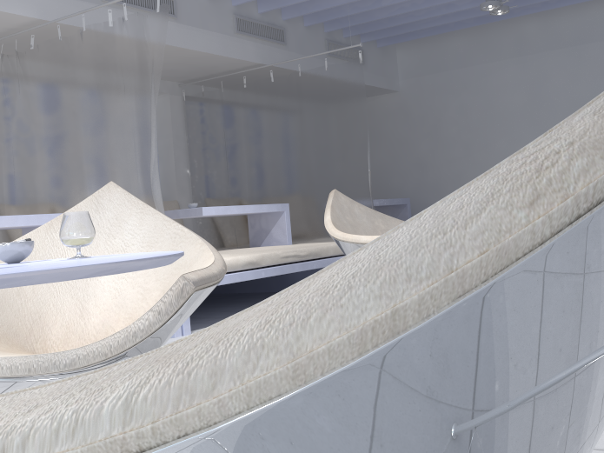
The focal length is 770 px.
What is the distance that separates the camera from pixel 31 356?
1.91 m

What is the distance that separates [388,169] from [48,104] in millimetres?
4841

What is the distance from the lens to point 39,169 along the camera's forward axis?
509 cm

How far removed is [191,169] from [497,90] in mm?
3377

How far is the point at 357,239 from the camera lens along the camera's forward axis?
13.2 ft

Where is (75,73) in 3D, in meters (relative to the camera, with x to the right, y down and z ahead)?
(-1.42, -0.96, 4.86)

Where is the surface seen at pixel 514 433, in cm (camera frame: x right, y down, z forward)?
(13, 12, 46)

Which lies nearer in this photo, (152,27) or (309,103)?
(152,27)

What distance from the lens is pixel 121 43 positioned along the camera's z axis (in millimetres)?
4560

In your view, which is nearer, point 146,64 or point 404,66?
point 146,64

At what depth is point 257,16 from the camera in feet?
22.1

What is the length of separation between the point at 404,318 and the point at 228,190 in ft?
22.0

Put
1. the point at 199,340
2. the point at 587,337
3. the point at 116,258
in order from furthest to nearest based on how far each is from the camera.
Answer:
the point at 116,258 > the point at 587,337 > the point at 199,340

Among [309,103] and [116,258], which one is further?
[309,103]

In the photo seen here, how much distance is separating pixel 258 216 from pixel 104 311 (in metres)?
4.35

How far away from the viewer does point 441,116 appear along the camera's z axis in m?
8.53

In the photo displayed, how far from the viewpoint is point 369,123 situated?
909 centimetres

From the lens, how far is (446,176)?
854cm

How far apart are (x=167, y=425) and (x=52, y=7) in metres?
5.13

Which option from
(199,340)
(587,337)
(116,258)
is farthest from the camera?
(116,258)

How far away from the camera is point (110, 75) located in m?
4.66

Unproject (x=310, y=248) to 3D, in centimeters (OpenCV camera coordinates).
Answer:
(6, 15, 542)

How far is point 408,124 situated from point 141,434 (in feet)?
28.3
